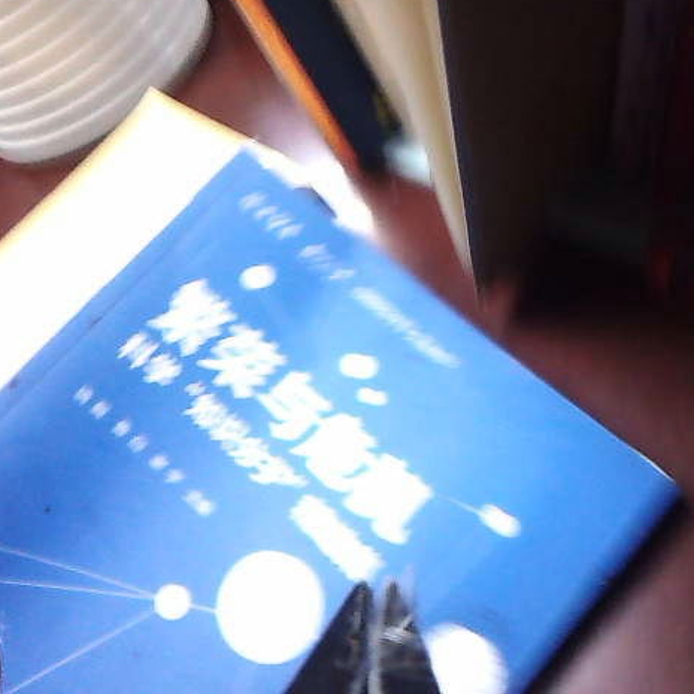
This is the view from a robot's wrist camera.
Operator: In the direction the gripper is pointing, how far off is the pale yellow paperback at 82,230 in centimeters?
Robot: 25.3 centimetres.
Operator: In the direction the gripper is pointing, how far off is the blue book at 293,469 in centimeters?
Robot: 10.0 centimetres.
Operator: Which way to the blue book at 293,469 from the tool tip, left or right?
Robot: Left.
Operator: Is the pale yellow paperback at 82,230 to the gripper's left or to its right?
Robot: Left.
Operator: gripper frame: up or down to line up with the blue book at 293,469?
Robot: Down.
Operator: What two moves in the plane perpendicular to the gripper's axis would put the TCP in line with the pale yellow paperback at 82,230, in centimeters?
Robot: 17.3 centimetres to the left / 5.3 centimetres down.
